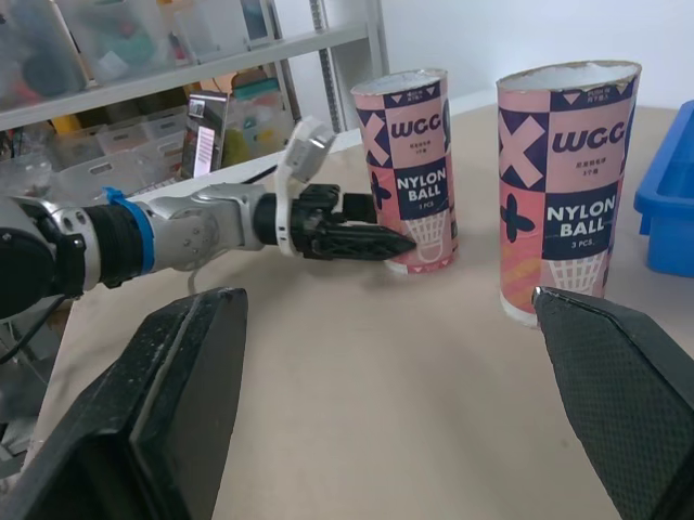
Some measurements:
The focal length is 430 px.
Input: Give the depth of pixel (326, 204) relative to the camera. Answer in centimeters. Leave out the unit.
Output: 35.8
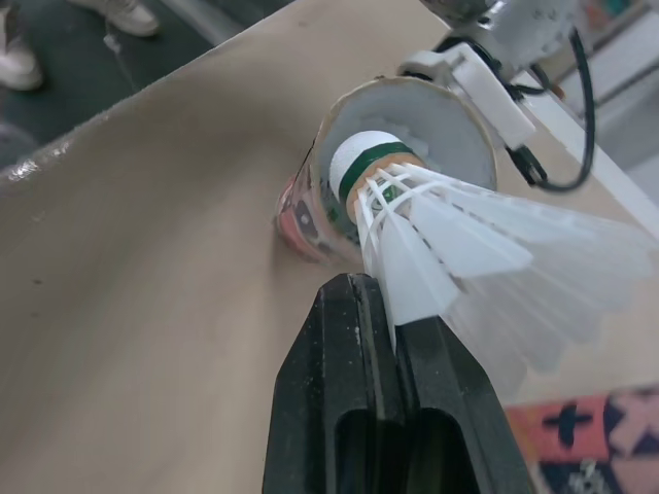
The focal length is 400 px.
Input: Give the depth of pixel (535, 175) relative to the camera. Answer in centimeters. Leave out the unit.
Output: 21.5
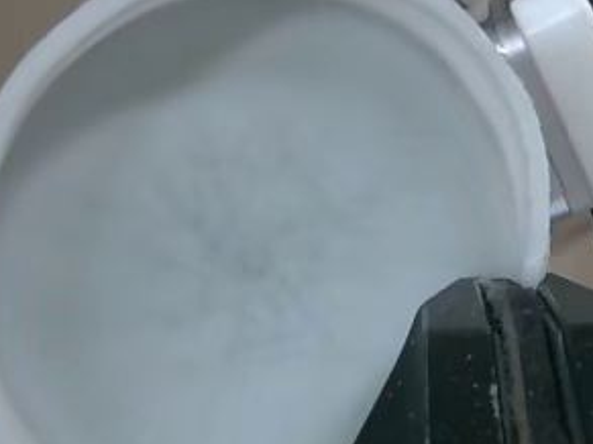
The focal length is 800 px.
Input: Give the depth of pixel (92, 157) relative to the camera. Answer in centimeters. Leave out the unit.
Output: 10.4
